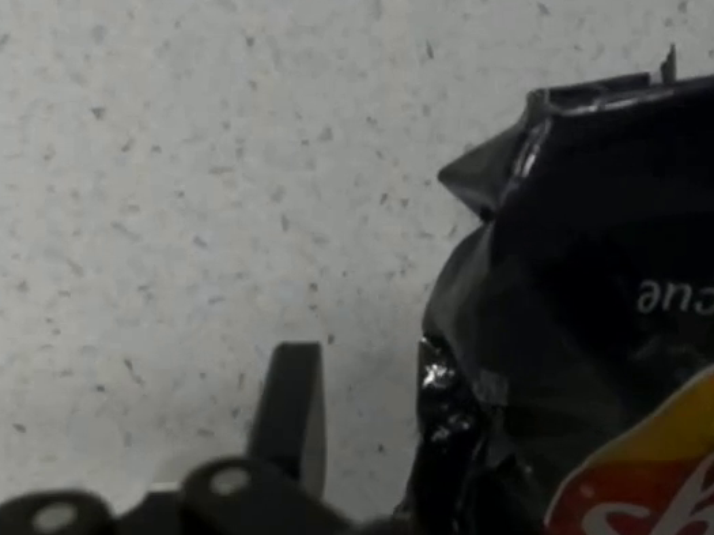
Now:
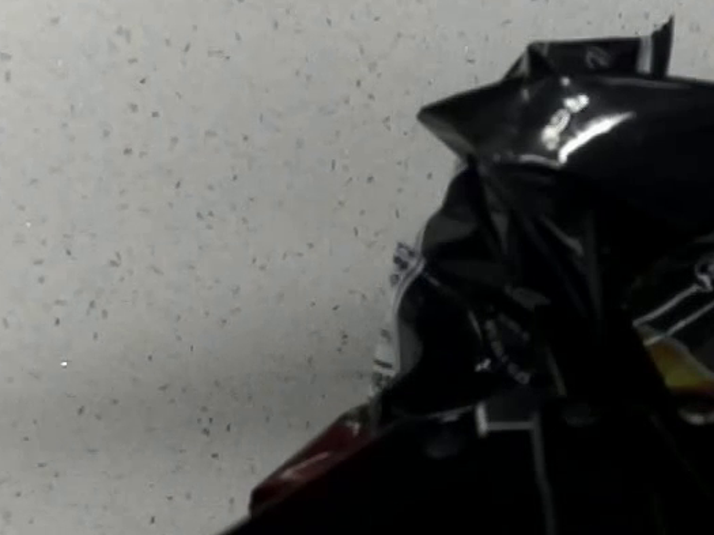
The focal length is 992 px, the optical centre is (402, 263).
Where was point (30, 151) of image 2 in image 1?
out of view
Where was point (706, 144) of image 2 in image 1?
moved
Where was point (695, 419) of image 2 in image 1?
on the gripper
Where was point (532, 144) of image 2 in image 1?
moved
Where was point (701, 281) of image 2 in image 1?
moved
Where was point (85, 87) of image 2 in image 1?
out of view
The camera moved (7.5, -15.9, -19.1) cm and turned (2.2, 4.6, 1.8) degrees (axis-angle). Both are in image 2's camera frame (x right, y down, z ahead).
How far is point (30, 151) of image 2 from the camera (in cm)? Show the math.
Same point in image 1: out of view, so can't triangulate
Depth by eye ~ 34.7 cm
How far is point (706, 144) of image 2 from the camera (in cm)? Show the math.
Same point in image 1: it moved, so can't triangulate
Depth by eye ~ 15.1 cm
